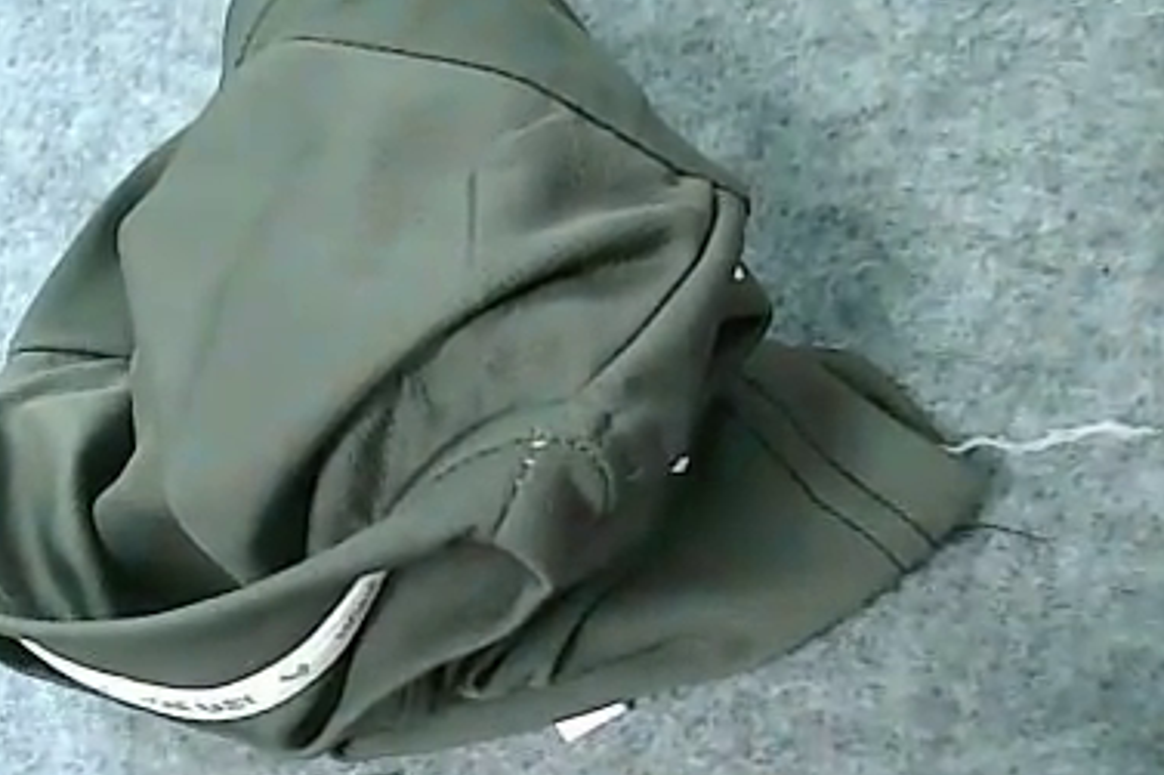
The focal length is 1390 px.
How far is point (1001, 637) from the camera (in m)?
0.230
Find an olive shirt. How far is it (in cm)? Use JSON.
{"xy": [402, 359], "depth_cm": 19.8}
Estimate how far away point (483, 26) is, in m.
0.211
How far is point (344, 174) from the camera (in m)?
0.209
